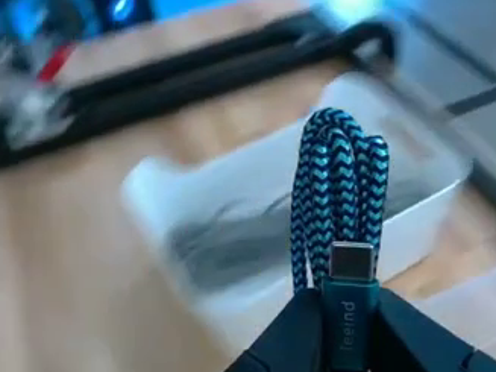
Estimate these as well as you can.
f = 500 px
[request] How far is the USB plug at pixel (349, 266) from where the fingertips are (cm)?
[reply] 1.9 cm
